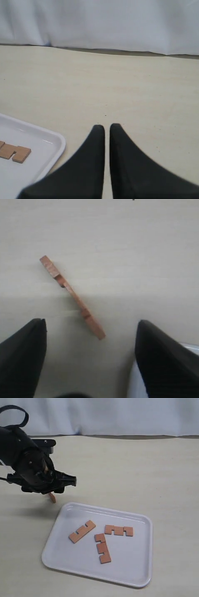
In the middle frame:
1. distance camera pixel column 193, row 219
182 millimetres.
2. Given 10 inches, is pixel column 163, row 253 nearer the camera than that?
Yes.
